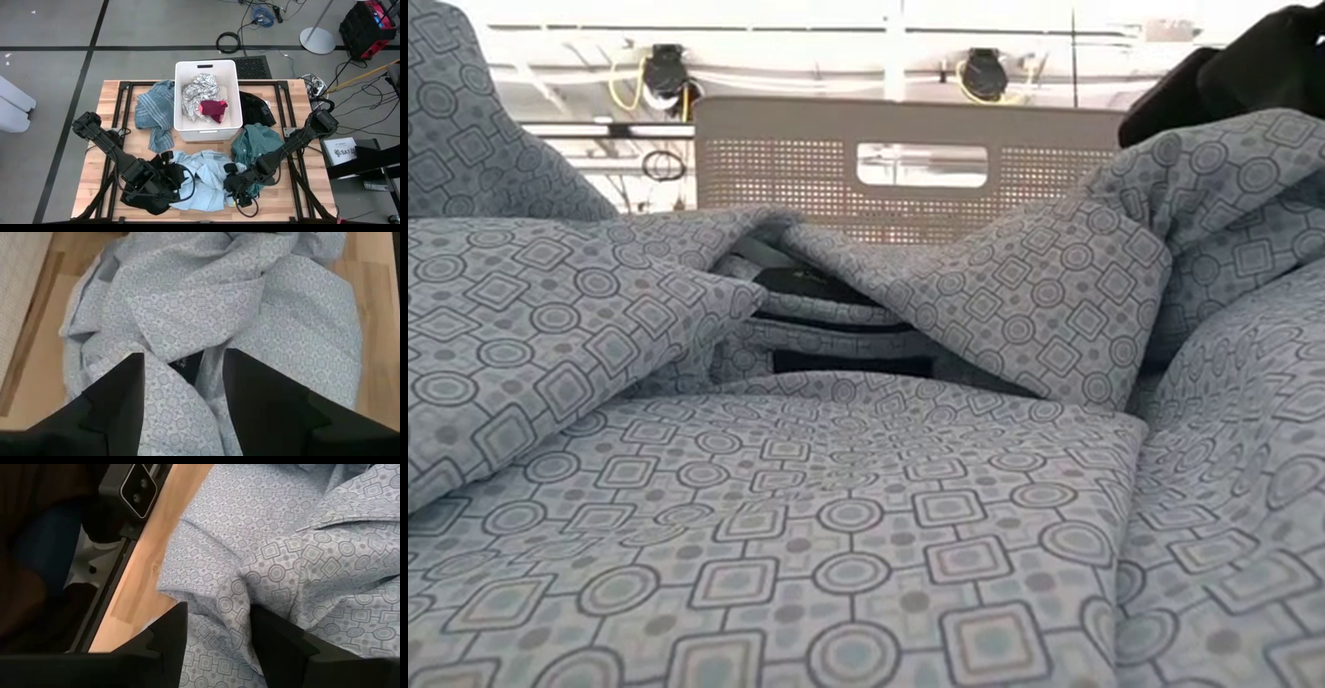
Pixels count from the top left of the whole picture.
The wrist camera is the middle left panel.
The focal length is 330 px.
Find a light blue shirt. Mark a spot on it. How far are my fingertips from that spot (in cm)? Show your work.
Where the fingertips would meet: pixel (185, 368), depth ≈ 11.0 cm
Light blue shirt: pixel (234, 299), depth ≈ 25.9 cm
Ahead = object depth − fingertip depth = 25.9 − 11.0 = 14.9 cm
Right of the fingertips ≈ 5.3 cm
Down from the fingertips ≈ -2.8 cm
Straight-line distance = √(ahead² + right² + down²) = √(14.9² + 5.3² + (-2.8)²) = 16.1 cm
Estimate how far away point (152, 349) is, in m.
0.23
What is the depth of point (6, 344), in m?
0.33
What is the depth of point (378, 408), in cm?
28.4
